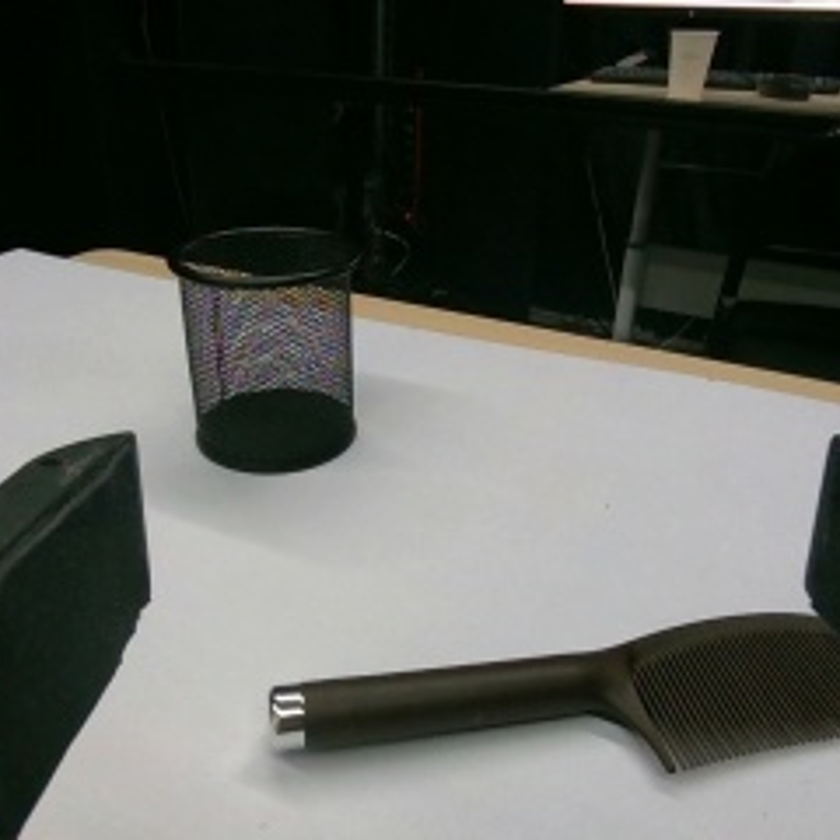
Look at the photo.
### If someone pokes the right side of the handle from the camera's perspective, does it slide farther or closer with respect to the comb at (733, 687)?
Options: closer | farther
farther

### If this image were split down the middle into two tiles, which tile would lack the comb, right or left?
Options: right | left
left

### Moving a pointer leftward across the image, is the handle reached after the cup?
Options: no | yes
no

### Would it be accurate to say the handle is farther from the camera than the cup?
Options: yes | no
no

